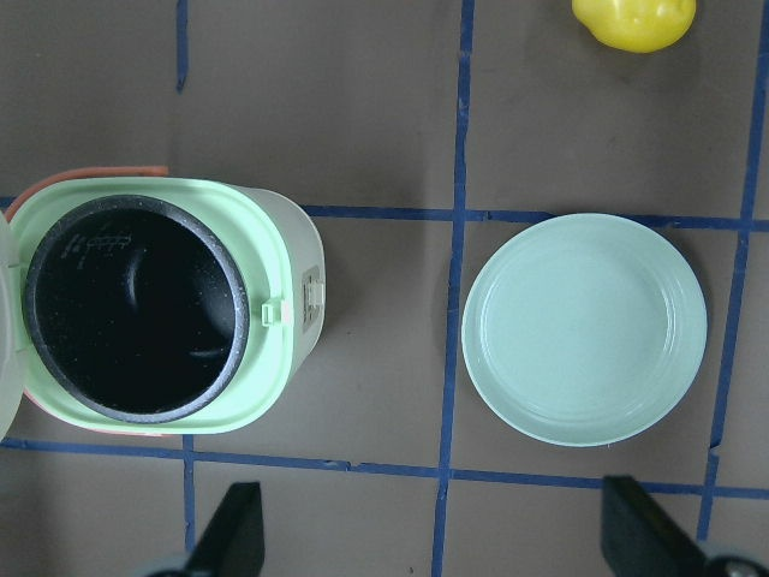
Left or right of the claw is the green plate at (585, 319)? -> right
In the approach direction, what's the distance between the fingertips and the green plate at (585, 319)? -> 320 mm
